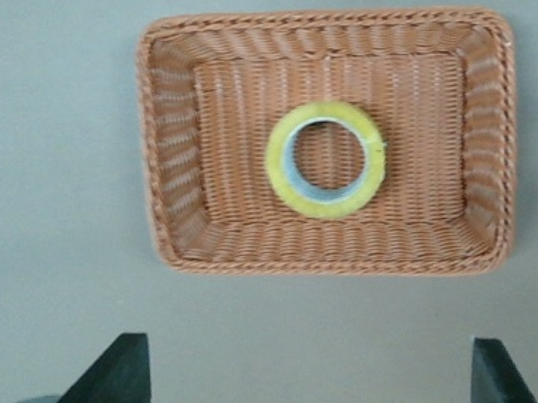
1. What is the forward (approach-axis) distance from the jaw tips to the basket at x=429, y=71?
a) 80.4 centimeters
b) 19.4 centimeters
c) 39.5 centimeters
c) 39.5 centimeters
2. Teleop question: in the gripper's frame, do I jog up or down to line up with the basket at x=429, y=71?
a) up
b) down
a) up
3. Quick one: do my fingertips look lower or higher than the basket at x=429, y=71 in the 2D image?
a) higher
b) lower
b) lower
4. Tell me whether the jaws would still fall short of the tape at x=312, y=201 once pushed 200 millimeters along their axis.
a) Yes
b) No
a) Yes
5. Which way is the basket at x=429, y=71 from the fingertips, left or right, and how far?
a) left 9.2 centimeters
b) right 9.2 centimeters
b) right 9.2 centimeters
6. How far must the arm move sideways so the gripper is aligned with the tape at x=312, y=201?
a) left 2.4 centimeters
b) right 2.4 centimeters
a) left 2.4 centimeters
